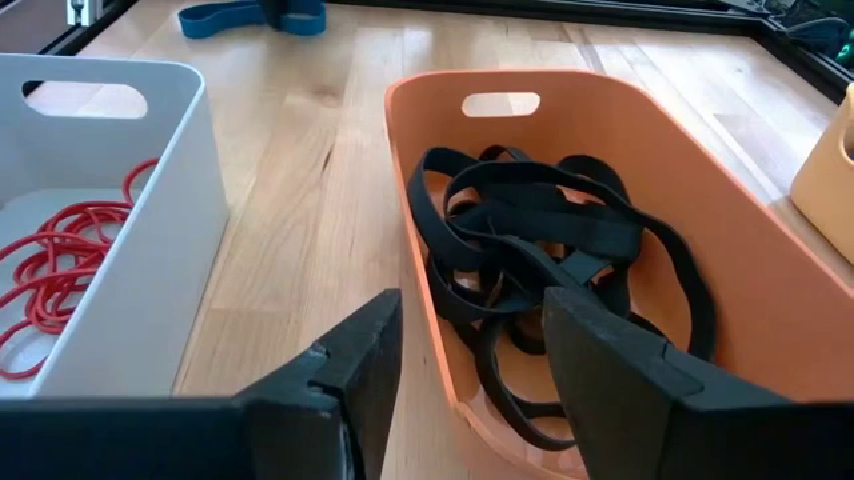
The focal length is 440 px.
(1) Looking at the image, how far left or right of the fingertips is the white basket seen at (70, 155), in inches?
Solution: 8.2in to the left
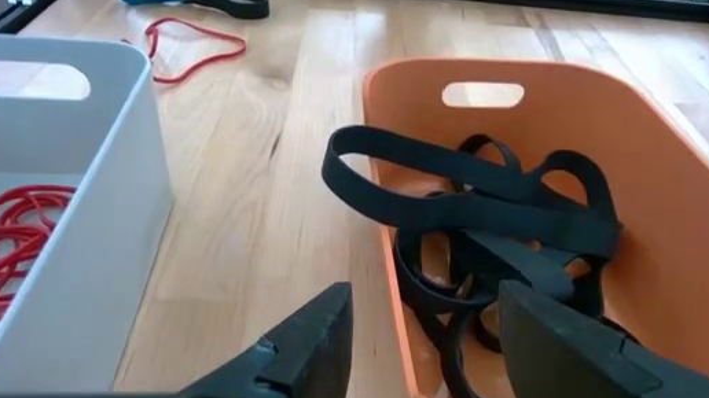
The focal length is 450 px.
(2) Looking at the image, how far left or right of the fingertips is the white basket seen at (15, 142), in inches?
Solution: 8.1in to the left
